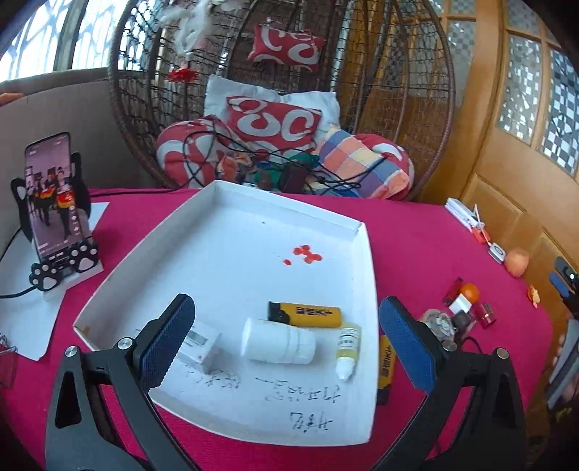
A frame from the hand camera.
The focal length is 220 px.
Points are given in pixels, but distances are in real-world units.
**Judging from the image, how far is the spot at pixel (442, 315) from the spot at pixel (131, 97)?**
Approximately 66.9 cm.

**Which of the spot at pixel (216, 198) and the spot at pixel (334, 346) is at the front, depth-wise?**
The spot at pixel (334, 346) is closer to the camera.

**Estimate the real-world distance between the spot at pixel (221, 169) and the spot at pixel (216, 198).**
Roughly 11.0 cm.

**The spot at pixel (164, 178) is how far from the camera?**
Looks like 37.5 cm.

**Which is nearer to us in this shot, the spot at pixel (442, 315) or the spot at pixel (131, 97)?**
The nearer one is the spot at pixel (442, 315).

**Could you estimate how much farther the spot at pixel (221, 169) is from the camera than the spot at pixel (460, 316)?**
Something like 20.0 cm.

